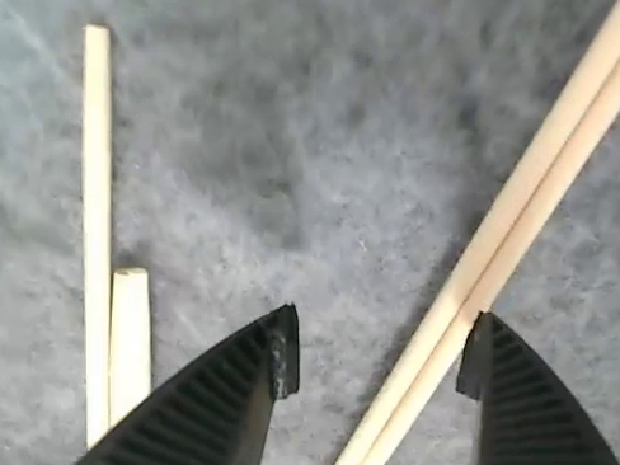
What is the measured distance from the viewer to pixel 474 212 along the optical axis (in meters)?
0.127

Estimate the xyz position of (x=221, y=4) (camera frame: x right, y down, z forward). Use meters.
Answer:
(-0.017, -0.044, 0.111)

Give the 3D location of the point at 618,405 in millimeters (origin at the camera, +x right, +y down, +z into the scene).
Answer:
(79, 44, 147)

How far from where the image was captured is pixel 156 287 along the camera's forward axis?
14.4cm

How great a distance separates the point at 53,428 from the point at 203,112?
0.104 metres

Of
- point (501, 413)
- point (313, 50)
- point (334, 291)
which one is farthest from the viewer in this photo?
point (334, 291)

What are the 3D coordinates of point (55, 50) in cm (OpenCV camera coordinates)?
(-5.1, -3.7, 11.8)

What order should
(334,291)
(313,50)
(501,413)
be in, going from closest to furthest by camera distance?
(501,413)
(313,50)
(334,291)

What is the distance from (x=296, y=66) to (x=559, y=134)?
54mm

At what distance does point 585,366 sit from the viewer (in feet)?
0.466

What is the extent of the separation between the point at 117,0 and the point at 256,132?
0.120 ft

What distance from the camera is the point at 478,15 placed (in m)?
0.108

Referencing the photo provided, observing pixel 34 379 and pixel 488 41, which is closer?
pixel 488 41

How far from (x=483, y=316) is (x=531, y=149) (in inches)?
1.41

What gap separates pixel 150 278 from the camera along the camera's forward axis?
5.61 inches

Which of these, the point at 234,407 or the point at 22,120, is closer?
the point at 234,407

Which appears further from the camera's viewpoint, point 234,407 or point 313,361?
point 313,361

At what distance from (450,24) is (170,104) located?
0.059 metres

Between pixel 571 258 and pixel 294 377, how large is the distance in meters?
0.067

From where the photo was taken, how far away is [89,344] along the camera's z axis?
147 mm

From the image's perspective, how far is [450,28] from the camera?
109 millimetres

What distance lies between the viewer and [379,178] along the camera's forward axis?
0.125m

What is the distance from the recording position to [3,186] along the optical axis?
133 mm
